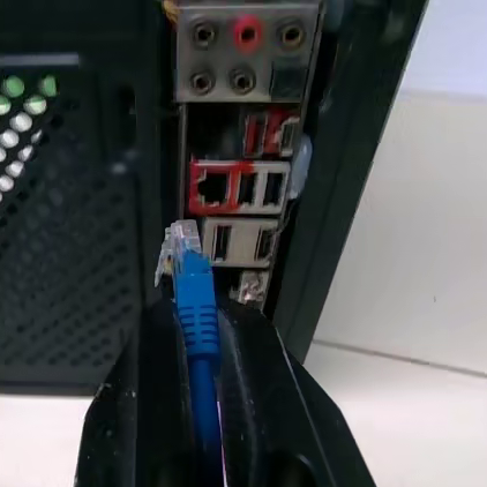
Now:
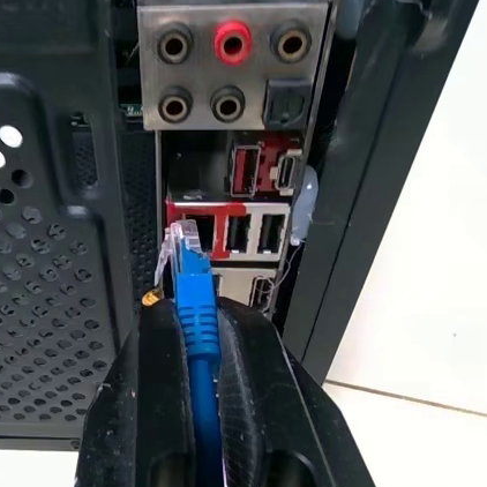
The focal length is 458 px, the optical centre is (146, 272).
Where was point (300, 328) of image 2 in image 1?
[297, 274]
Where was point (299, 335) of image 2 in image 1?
[296, 281]
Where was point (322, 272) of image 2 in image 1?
[315, 224]
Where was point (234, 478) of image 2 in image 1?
on the gripper
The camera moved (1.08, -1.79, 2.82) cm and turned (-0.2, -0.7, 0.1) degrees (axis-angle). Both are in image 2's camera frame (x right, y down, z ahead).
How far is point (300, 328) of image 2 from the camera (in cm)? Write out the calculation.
Match in image 1: (297, 274)
Lens distortion: small
With the camera's turn undone = (297, 274) rotated by (0.2, 0.7, -0.1) degrees = (303, 272)
Shift in y = 272 − 328 = -56 px
Pixels from centre = 272 − 272 = 0 px
Depth = (focal length × move down − pixels from centre × move ahead) ÷ shift = (458 × (-1.79) − 0 × 2.82) ÷ (-56) = (-819.82 − 0) ÷ (-56) = -819.82 ÷ (-56) = 14.6 cm
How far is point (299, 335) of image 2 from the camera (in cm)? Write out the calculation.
Match in image 1: (296, 281)
Lens distortion: small
With the camera's turn undone = (296, 281) rotated by (0.2, 0.7, -0.1) degrees = (302, 279)
Shift in y = 279 − 335 = -56 px
Pixels from centre = 279 − 272 = 7 px
Depth = (focal length × move down − pixels from centre × move ahead) ÷ shift = (458 × (-1.79) − 7 × 2.82) ÷ (-56) = (-819.82 − 19.74) ÷ (-56) = -839.56 ÷ (-56) = 15.0 cm
